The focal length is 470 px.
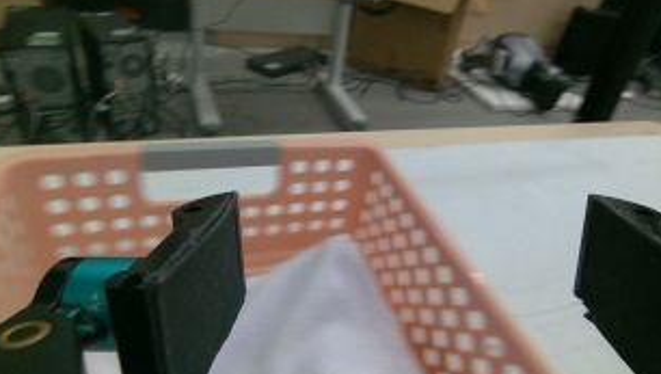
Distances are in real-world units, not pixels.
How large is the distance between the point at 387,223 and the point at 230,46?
2451mm

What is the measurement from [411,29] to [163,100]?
4.035 ft

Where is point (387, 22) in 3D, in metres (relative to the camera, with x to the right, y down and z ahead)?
(0.293, -0.828, 2.371)

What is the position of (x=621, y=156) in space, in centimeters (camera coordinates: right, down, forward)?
(36.1, -3.8, 55.5)

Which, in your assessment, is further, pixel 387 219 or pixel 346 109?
pixel 346 109

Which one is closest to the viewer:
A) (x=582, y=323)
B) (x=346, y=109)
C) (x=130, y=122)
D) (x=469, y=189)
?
(x=582, y=323)

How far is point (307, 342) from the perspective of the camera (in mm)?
265

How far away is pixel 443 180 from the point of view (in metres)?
0.452

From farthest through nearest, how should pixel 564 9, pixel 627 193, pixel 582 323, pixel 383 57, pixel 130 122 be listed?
pixel 564 9, pixel 383 57, pixel 130 122, pixel 627 193, pixel 582 323

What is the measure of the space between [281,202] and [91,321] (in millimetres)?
244

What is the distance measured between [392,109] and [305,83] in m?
0.442

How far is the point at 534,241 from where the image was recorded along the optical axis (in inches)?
15.23

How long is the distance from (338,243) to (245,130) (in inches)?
60.21

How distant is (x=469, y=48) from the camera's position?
2.714 m

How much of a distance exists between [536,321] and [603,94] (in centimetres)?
131.9

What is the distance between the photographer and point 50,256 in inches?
11.05

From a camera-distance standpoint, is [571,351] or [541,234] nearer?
[571,351]

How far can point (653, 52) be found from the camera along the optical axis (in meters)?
3.285

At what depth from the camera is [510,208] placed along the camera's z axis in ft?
1.396

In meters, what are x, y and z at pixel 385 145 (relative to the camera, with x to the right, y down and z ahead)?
(0.063, -0.046, 0.527)

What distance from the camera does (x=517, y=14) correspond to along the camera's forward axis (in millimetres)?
2995

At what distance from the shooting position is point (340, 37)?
200.7cm
